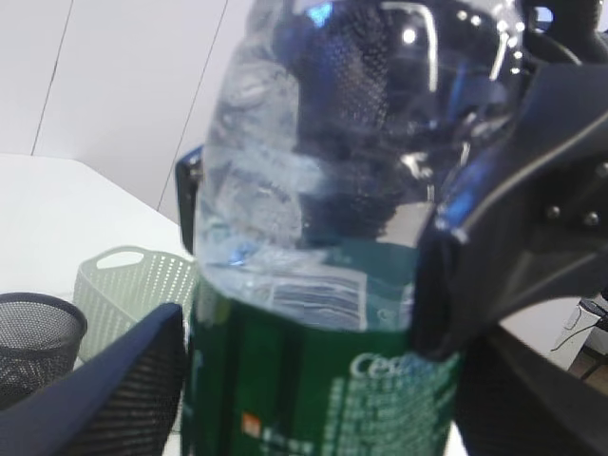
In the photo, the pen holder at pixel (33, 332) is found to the left of the gripper.
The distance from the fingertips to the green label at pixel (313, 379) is 4.4 cm.
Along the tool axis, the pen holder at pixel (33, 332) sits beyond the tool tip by 23.2 cm.
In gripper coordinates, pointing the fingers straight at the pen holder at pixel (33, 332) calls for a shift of 23.2 cm left and 16.5 cm down.
